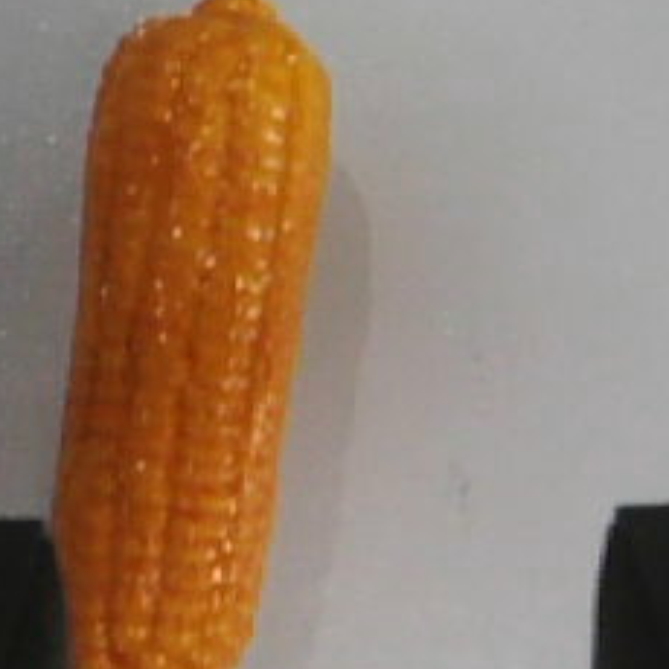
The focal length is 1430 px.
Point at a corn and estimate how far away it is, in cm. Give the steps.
Position in the image: (207, 135)
Opposite edges: (71, 373), (285, 393)
Size in pixels = sqrt((285 - 71)**2 + (393 - 373)**2) = 215 px
Physical size ~ 3.8 cm
Depth = focal length * physical size / size in pixels = 1430 * 3.8 / 215 = 25.3 cm
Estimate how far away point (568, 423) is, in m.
0.28
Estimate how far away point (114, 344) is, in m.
0.24
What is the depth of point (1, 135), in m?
0.29
